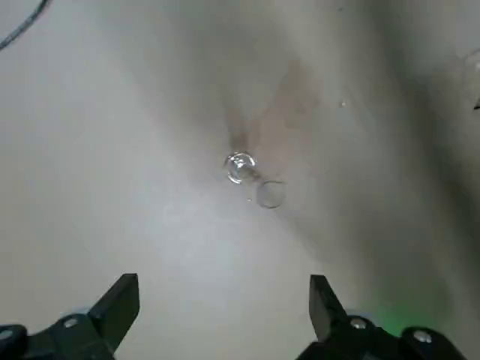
In gripper-forward terms, how far away is the cylinder at pixel (240, 167) from the tips (m)? Leave out the unit. 0.389
In its own camera frame, must the tool tip rise or drop to point straight at the cylinder at pixel (240, 167)? up
